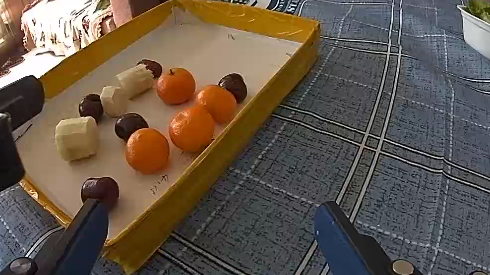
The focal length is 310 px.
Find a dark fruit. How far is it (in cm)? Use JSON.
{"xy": [130, 121], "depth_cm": 25.7}
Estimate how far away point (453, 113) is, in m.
0.237
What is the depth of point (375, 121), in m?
0.250
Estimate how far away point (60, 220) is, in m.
0.167
